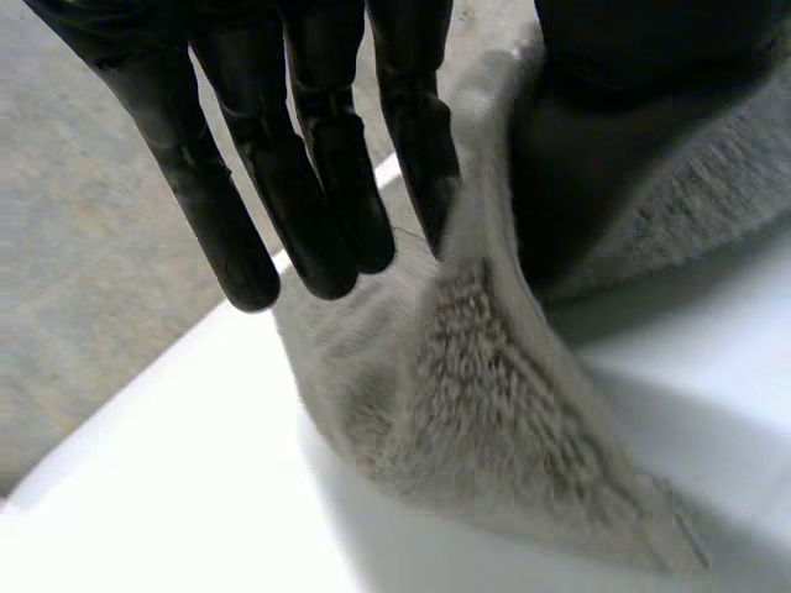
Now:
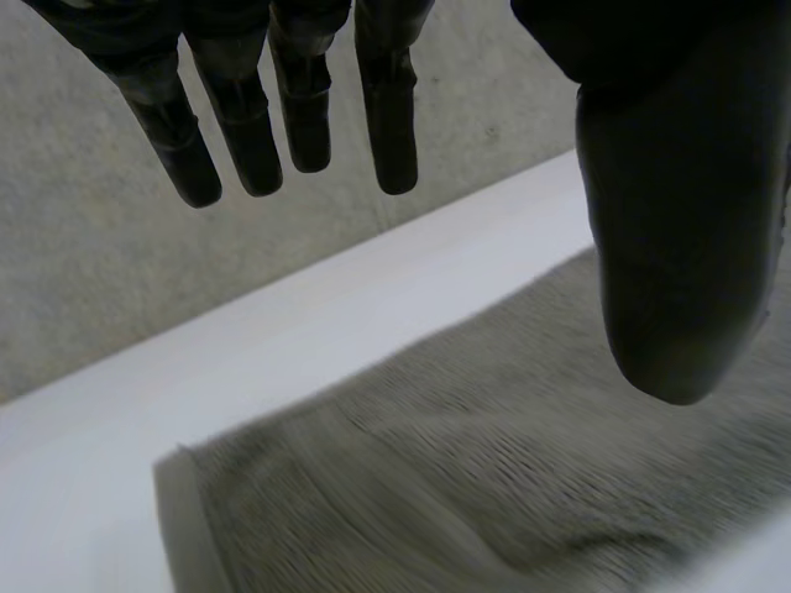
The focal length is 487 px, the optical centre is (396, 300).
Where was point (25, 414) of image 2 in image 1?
[92, 433]
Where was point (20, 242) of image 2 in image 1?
[32, 274]
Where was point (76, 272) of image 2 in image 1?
[93, 288]
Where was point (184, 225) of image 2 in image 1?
[180, 212]
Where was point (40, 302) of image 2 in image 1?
[71, 326]
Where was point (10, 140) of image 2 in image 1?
out of view
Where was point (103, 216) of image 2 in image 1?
[99, 226]
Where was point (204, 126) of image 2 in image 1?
hidden
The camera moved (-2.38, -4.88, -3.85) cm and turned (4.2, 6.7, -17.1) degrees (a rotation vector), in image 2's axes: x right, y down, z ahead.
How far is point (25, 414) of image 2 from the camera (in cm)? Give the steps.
Match in image 1: (92, 433)
Lens distortion: small
With the camera's turn undone = (92, 433) rotated by (-4.2, -6.7, 17.1) degrees = (-35, 370)
Disparity in x = -35 - 25 = -60 px
Pixels from centre = -35 - 396 = -431 px
Depth = (focal length * move right - pixels from centre * move ahead) / disparity = (487 * (-2.38) - (-431) * (-3.85)) / (-60) = (-1159.06 - 1659.35) / (-60) = -2818.41 / (-60) = 47.0 cm
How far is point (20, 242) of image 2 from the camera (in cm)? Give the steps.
Match in image 1: (32, 274)
Lens distortion: small
With the camera's turn undone = (32, 274) rotated by (-4.2, -6.7, 17.1) degrees = (-39, 184)
Disparity in x = -39 - 20 = -59 px
Pixels from centre = -39 - 396 = -435 px
Depth = (focal length * move right - pixels from centre * move ahead) / disparity = (487 * (-2.38) - (-435) * (-3.85)) / (-59) = (-1159.06 - 1674.75) / (-59) = -2833.81 / (-59) = 48.0 cm
